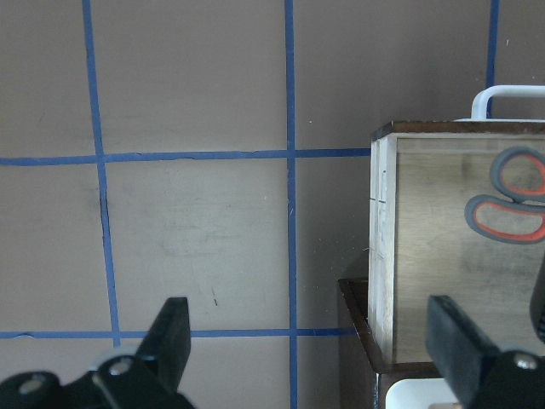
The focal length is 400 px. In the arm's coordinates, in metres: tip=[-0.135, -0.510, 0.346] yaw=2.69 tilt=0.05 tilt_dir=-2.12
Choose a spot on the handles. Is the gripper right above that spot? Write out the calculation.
Handles: pixel (512, 200)
Going straight down, the gripper lands at: (293, 193)
Gap right in the picture ≈ 0.202 m
Gap up in the picture ≈ 0.005 m
Picture right, in the arm's axes = (cos(yaw), sin(yaw)) = (cos(2.69), sin(2.69)) = (-0.900, 0.436)
Picture up, in the arm's axes = (-sin(yaw), cos(yaw)) = (-0.436, -0.900)
Move = gap right × picture right + gap up × picture up = 0.202 × (-0.900, 0.436) + 0.005 × (-0.436, -0.900) = (-0.184, 0.084) m
Goal = tip + move = (-0.135, -0.510) + (-0.184, 0.084) = (-0.319, -0.426) m
Distance to move = √((-0.184)² + 0.084²) = 0.202 m
Lined up (within 0.02 m)? 0.202 ≥ 0.02, so no
